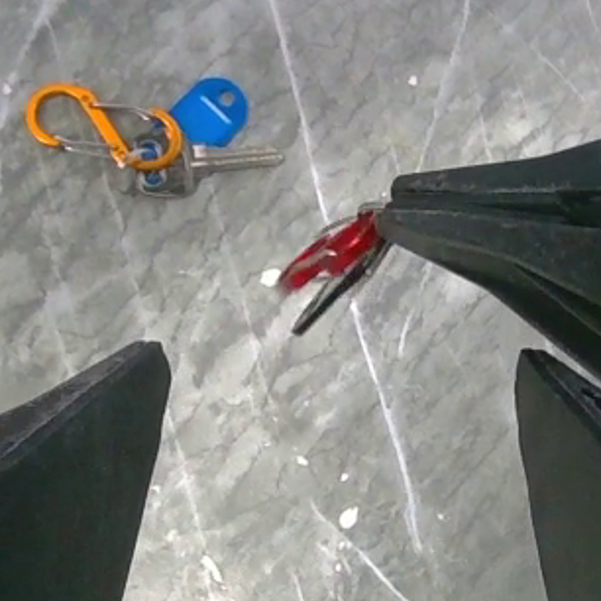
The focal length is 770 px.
### With a horizontal ruler's zero at the left edge of the photo, which has the larger reading, the blue key at (209,114) or the orange clip at (112,144)?
The blue key

### Counting objects from the left edge of the photo, would the orange clip at (112,144) be counted before the blue key at (209,114)?
Yes

